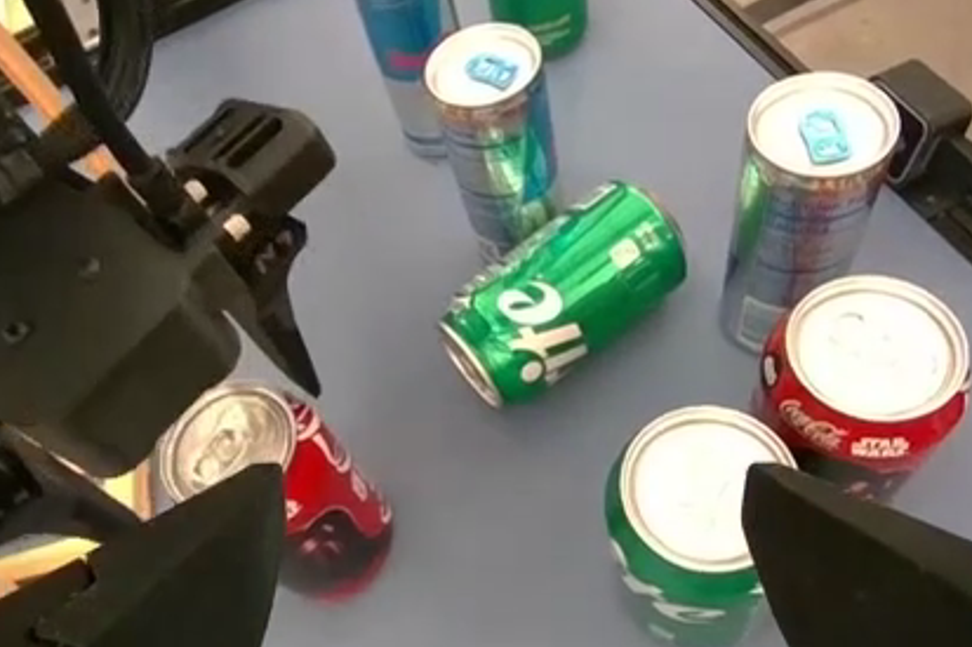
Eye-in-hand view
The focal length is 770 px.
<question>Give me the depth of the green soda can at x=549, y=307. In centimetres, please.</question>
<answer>35.8cm</answer>
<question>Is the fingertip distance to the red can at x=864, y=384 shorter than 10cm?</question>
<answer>No</answer>
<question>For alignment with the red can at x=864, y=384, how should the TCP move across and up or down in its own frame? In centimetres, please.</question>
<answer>12.7cm right, 3.6cm down</answer>
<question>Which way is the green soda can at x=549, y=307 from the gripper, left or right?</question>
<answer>Right</answer>
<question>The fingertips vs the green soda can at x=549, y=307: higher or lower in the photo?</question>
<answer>Lower</answer>
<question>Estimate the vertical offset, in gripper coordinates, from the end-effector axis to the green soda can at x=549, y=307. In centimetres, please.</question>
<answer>4.2cm down</answer>
